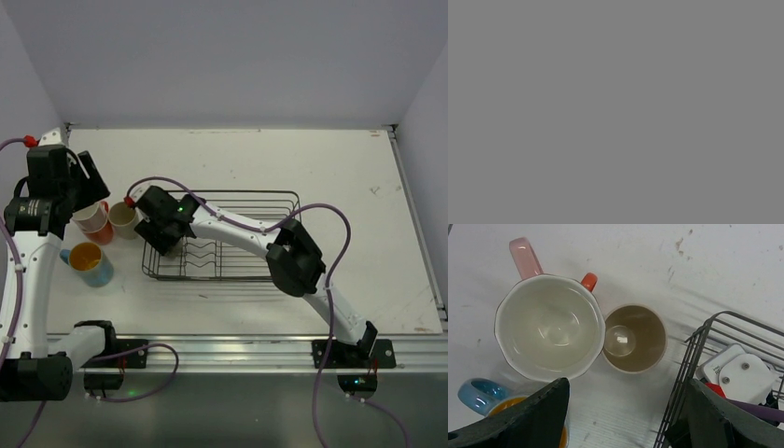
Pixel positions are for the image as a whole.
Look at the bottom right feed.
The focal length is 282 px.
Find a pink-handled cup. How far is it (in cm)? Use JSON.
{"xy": [550, 327], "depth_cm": 24.9}
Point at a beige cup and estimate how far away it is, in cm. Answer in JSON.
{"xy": [634, 338], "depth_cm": 41.6}
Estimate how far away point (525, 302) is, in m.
0.221
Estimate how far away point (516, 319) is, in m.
0.222
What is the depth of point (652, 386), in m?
0.424
